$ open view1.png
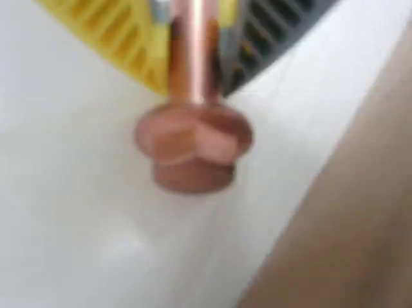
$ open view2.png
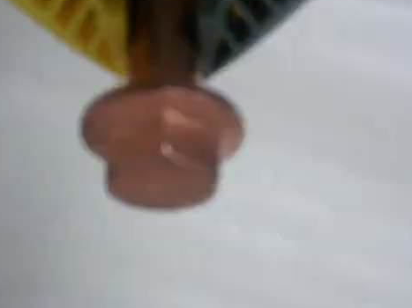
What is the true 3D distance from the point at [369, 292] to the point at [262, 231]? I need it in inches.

2.9 inches

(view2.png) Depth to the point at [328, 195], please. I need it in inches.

10.4 inches

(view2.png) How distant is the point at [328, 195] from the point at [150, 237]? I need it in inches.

4.7 inches

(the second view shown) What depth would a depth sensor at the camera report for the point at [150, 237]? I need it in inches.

10.2 inches

